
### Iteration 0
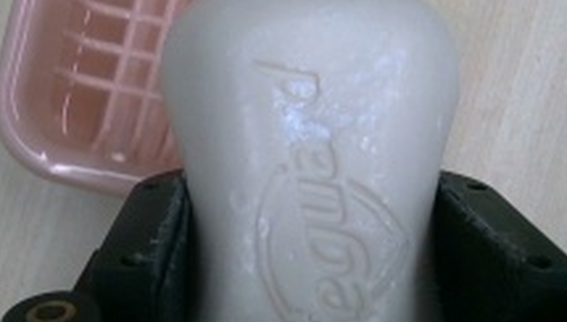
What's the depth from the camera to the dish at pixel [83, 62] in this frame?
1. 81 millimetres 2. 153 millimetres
2. 153 millimetres
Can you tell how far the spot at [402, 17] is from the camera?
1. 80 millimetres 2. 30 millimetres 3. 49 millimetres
1. 80 millimetres
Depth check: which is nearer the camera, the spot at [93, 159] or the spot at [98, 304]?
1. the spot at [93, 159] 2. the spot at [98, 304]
2. the spot at [98, 304]
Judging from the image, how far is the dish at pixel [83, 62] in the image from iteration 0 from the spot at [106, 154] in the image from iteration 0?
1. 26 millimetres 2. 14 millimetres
1. 26 millimetres

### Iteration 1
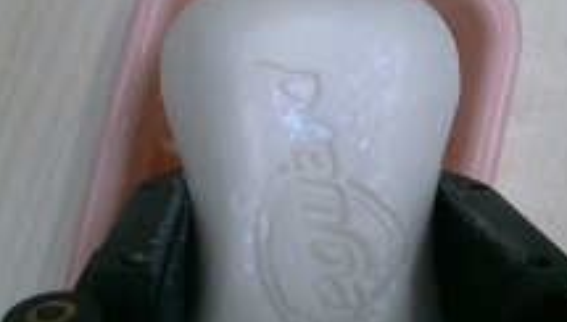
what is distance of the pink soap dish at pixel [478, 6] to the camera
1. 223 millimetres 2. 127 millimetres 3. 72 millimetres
2. 127 millimetres
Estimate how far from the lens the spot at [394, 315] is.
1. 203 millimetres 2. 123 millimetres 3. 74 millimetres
3. 74 millimetres
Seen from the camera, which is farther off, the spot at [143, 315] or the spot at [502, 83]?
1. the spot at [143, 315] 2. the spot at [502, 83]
2. the spot at [502, 83]

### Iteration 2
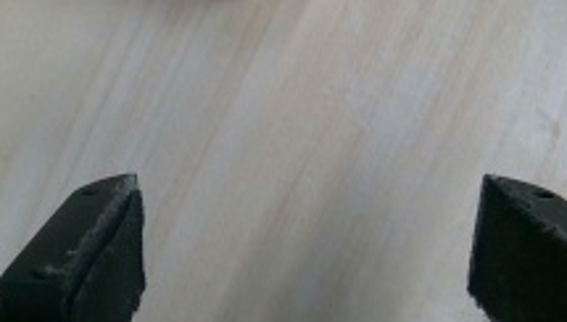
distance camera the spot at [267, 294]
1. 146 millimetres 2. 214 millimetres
1. 146 millimetres
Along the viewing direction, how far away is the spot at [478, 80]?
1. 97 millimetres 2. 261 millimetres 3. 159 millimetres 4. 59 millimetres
3. 159 millimetres
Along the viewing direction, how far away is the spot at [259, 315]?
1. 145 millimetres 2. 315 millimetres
1. 145 millimetres
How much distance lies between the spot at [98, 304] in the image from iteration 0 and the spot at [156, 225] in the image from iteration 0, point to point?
13 millimetres
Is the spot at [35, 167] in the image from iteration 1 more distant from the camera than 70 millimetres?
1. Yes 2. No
1. Yes
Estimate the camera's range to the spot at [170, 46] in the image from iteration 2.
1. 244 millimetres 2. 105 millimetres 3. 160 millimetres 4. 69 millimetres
3. 160 millimetres
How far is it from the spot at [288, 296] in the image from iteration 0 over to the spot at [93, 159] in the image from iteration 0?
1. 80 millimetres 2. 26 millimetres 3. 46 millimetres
1. 80 millimetres
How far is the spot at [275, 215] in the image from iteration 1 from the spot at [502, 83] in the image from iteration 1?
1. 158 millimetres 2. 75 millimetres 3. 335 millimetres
2. 75 millimetres
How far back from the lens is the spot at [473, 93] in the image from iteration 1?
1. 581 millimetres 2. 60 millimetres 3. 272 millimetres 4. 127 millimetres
4. 127 millimetres
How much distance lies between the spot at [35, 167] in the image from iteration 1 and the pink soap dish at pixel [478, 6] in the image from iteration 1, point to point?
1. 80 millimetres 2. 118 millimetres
2. 118 millimetres
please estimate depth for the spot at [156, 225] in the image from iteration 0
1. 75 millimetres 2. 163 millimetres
1. 75 millimetres
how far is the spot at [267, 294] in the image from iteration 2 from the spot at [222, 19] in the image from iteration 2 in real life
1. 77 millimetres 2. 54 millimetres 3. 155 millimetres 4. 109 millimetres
1. 77 millimetres
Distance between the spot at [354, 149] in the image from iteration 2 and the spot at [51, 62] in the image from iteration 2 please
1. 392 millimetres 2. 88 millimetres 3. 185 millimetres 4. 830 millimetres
2. 88 millimetres
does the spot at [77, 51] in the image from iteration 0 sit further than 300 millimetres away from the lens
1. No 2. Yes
1. No
